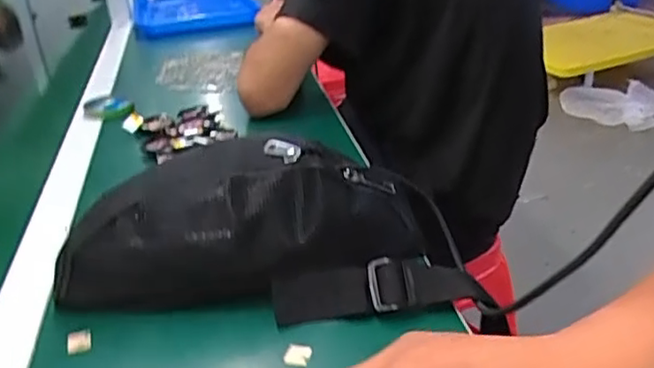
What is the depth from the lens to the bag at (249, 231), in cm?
50.3
